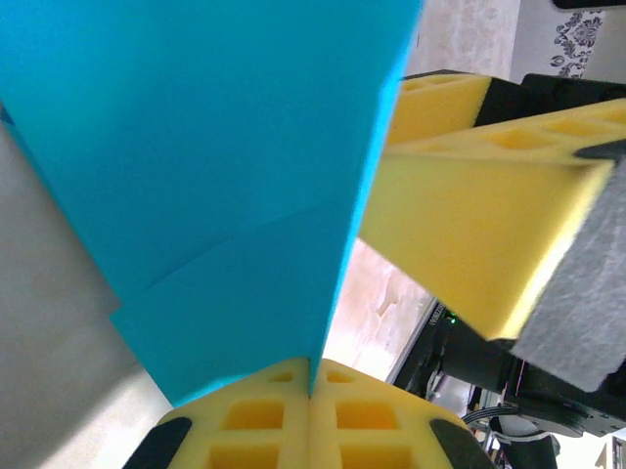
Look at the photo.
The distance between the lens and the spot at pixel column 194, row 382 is 9.6 centimeters.
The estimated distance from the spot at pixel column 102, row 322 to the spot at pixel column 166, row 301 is 1.7 centimeters.
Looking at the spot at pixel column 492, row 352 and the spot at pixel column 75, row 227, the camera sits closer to the spot at pixel column 75, row 227.
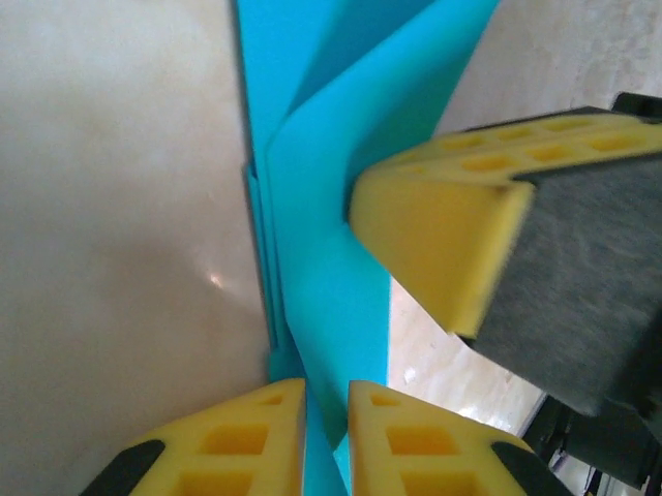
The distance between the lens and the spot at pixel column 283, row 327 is 9.3 centimeters.
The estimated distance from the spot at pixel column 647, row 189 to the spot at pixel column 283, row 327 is 7.2 centimeters.
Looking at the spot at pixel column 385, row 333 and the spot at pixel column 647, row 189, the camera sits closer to the spot at pixel column 647, row 189.
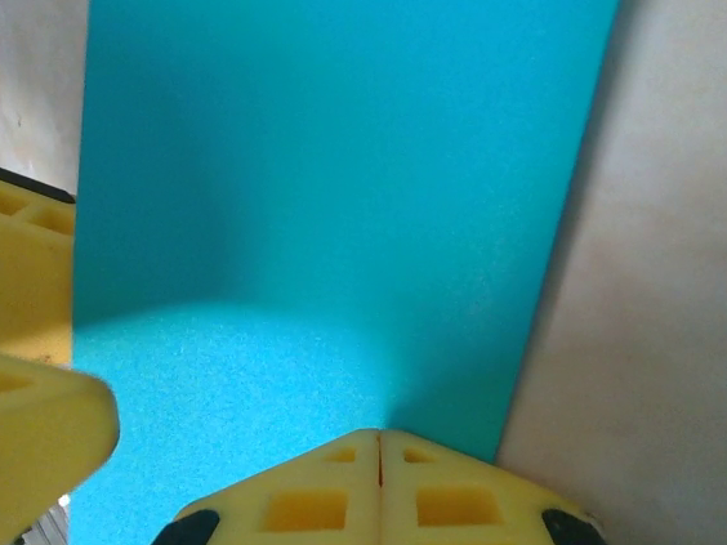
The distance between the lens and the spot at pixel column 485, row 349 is 7.5 centimeters.
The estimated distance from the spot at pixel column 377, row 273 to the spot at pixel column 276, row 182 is 2.4 centimeters.
